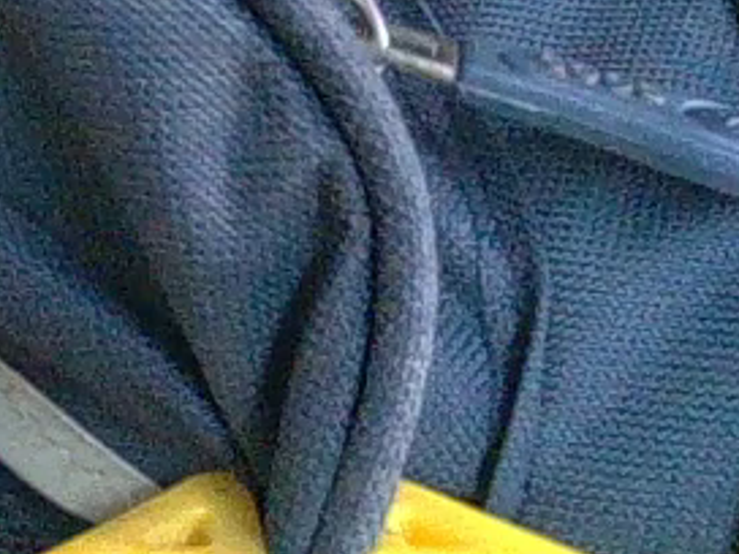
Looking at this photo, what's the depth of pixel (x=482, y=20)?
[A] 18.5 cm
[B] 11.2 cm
[B]
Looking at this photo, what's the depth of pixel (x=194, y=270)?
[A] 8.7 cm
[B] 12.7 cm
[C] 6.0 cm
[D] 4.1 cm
[A]
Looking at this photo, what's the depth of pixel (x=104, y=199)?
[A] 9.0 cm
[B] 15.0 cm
[A]
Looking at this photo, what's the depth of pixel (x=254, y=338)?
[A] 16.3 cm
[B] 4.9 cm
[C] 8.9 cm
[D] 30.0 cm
[C]
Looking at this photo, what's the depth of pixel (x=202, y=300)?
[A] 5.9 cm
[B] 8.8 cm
[B]
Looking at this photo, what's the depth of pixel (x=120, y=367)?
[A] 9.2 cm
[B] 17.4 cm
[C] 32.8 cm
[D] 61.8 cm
[A]
